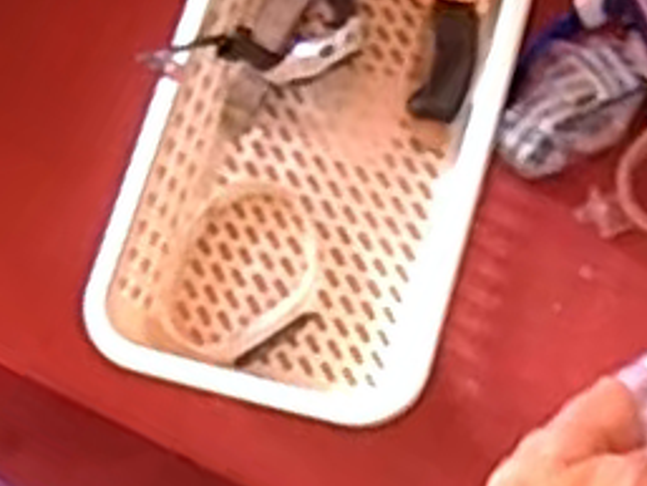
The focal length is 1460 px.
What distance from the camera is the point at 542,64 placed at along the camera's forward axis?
59.0 cm

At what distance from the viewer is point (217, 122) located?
616mm

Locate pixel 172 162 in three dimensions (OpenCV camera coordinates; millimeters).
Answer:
(-60, -32, 588)

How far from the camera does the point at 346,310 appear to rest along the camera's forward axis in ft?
1.94

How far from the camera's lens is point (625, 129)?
59.0 centimetres

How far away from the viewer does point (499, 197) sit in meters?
0.60

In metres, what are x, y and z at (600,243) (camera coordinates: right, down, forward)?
(0.112, 0.000, 0.586)

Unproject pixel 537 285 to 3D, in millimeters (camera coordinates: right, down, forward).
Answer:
(86, 17, 589)

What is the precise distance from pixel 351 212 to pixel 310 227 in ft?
0.06

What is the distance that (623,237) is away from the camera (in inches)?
23.03

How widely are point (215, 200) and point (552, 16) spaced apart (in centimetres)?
15.8

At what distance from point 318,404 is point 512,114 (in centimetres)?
13.9

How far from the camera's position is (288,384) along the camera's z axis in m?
0.58

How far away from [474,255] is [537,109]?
65 millimetres

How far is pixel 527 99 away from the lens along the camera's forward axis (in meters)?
0.59

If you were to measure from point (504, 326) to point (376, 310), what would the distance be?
5.2 cm

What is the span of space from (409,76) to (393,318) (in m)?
0.10

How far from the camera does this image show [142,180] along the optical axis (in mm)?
572
